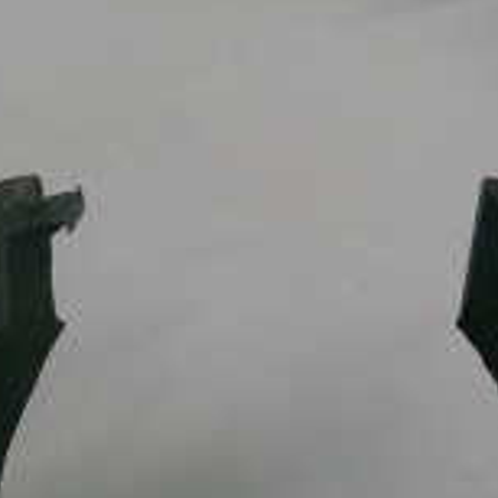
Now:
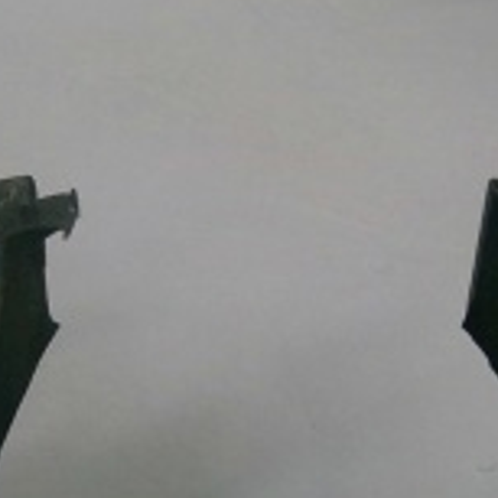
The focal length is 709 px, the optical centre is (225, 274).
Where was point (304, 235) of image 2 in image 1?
[284, 258]
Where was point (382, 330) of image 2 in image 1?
[365, 347]
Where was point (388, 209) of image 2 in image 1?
[369, 223]
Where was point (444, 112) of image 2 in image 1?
[423, 118]
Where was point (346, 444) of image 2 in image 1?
[332, 466]
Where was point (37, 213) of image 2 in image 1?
on the gripper
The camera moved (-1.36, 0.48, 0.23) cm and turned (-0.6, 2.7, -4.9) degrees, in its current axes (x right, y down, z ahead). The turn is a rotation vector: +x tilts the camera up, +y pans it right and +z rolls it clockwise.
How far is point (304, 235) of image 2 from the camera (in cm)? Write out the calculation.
Match in image 1: (284, 258)
Lens distortion: small
Without the rotation = (284, 258) rotated by (0.6, -2.7, 4.9) degrees = (252, 254)
Shift in x = 252 - 304 = -52 px
Pixels from centre = 252 - 225 = 27 px
Depth = (focal length * move right - pixels from centre * move ahead) / shift = (709 * (-1.36) - 27 * 0.23) / (-52) = (-964.24 - 6.21) / (-52) = -970.45 / (-52) = 18.7 cm
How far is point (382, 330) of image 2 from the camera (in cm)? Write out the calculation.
Match in image 1: (365, 347)
Lens distortion: small
Without the rotation = (365, 347) rotated by (0.6, -2.7, 4.9) degrees = (324, 349)
Shift in x = 324 - 382 = -58 px
Pixels from centre = 324 - 225 = 99 px
Depth = (focal length * move right - pixels from centre * move ahead) / shift = (709 * (-1.36) - 99 * 0.23) / (-58) = (-964.24 - 22.77) / (-58) = -987.01 / (-58) = 17.0 cm
